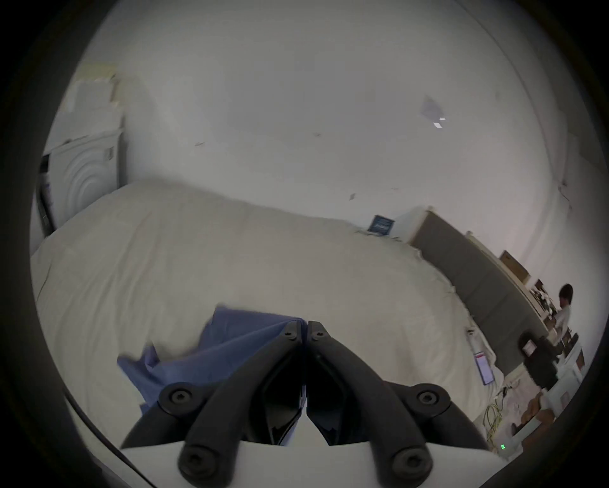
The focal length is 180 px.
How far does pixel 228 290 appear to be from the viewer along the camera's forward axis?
44.1 cm

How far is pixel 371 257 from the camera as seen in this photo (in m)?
0.838

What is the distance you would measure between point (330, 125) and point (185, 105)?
856 millimetres

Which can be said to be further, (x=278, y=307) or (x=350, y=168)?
(x=350, y=168)

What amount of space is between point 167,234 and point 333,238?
729 mm

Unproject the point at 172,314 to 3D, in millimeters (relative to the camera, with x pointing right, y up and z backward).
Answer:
(-307, -161, -322)

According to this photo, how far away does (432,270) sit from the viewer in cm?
87.9

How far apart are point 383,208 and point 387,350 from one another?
96.0 centimetres

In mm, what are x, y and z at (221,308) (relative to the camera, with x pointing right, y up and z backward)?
(-203, -155, -388)

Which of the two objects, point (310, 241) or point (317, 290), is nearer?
point (317, 290)

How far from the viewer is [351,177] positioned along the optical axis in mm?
1020

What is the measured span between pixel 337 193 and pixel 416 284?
0.689 metres

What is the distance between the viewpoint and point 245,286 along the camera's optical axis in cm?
47.3

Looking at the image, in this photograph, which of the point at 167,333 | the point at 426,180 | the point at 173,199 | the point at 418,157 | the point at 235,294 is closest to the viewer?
the point at 167,333

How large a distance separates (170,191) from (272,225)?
624mm

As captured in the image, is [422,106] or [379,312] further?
[422,106]

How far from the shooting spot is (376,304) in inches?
22.56

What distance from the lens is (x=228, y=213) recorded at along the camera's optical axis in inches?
30.76

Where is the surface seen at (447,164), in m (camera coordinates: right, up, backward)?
(1.062, 0.600, -0.978)

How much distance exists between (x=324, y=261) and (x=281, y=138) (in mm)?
697

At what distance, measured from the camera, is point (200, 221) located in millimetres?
654

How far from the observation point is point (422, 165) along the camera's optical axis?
0.990 meters

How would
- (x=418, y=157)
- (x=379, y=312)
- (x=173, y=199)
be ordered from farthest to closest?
(x=418, y=157)
(x=173, y=199)
(x=379, y=312)
